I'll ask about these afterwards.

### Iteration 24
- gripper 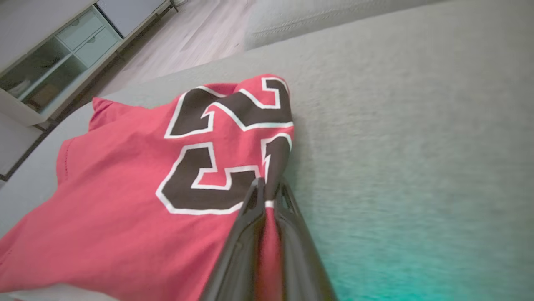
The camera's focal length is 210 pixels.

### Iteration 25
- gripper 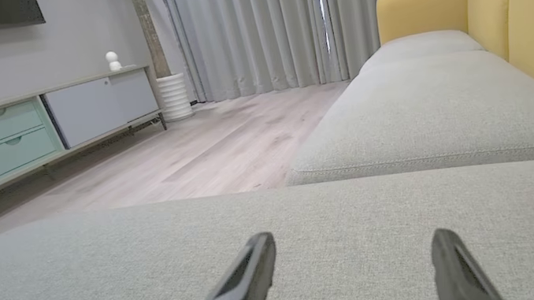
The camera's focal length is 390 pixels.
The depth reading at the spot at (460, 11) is 240.7 centimeters.
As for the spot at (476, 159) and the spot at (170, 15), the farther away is the spot at (170, 15).
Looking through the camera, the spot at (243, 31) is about 399.1 centimeters away.
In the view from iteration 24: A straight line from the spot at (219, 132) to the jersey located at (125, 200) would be 6.6 centimeters long.
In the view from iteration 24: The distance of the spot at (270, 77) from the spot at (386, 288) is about 12.1 centimeters.
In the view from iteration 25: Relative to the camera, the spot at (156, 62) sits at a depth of 357.9 centimeters.
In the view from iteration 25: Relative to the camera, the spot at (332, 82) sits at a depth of 375.4 centimeters.
